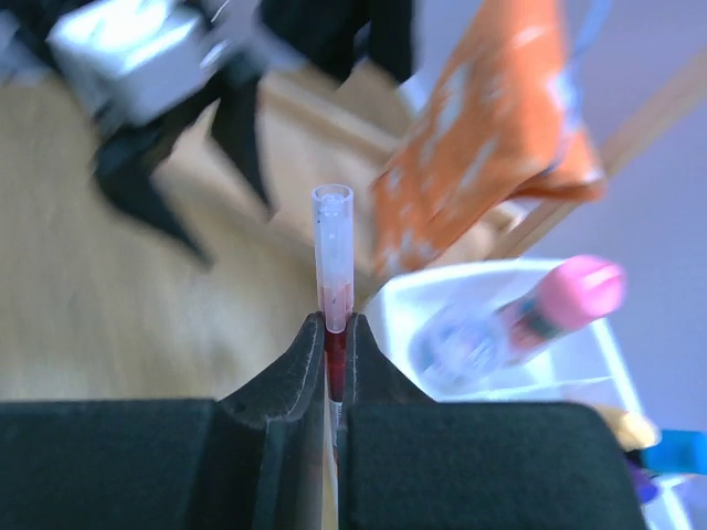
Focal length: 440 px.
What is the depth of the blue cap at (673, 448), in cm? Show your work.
Physical size ≈ 2.5 cm
Edge pixels: (673, 431), (673, 472)
Apparent size = 472 − 431 = 41 px
Distance = focal length × physical size / apparent size = 440 × 2.5 / 41 = 26.8 cm
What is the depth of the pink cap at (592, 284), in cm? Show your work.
Physical size ≈ 5.7 cm
Edge pixels: (540, 309), (623, 270)
Apparent size = √((623 − 540)² + (309 − 270)²) = 92 px
Distance = focal length × physical size / apparent size = 440 × 5.7 / 92 = 27.3 cm
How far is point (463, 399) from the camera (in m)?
0.322
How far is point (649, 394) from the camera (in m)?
0.571
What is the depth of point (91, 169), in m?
0.581
